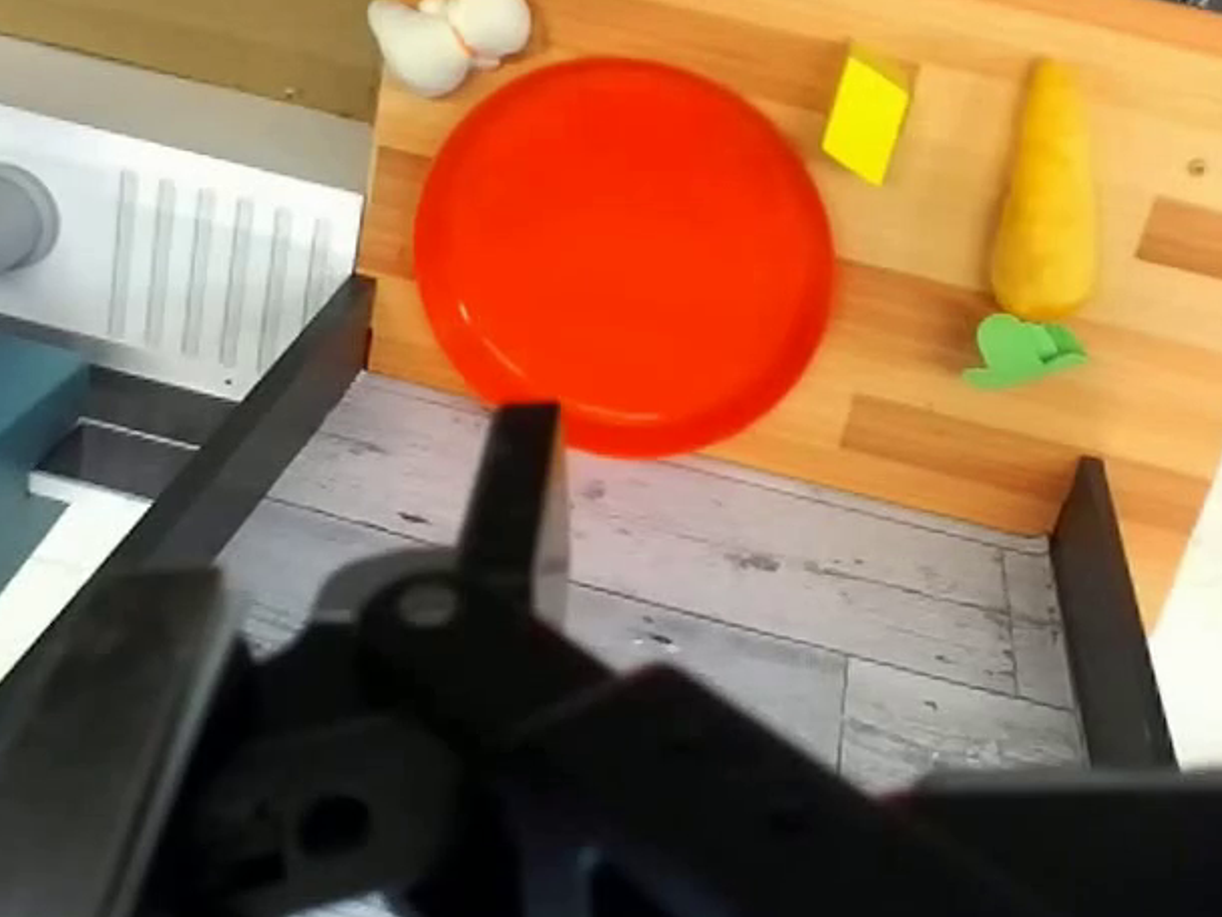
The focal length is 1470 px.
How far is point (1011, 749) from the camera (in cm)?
54.8
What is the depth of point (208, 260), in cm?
71.6
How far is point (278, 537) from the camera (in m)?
0.58
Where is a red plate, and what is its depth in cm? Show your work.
Pixel: (624, 254)
Opposite edges: (436, 154), (814, 355)
Size in pixels = √((814 − 436)² + (355 − 154)²) = 428 px
True size ≈ 18.9 cm
Depth = focal length × true size ÷ size in pixels = 1470 × 18.9 ÷ 428 = 64.9 cm
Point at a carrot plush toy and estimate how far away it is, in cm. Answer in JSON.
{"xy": [1046, 200], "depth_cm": 59.6}
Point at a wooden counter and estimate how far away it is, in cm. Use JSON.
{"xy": [921, 403], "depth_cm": 66.1}
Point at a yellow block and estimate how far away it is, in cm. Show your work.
Pixel: (867, 117)
Opposite edges: (848, 170), (884, 61)
Size in pixels = √((884 − 848)² + (170 − 61)²) = 115 px
True size ≈ 4.5 cm
Depth = focal length × true size ÷ size in pixels = 1470 × 4.5 ÷ 115 = 57.5 cm
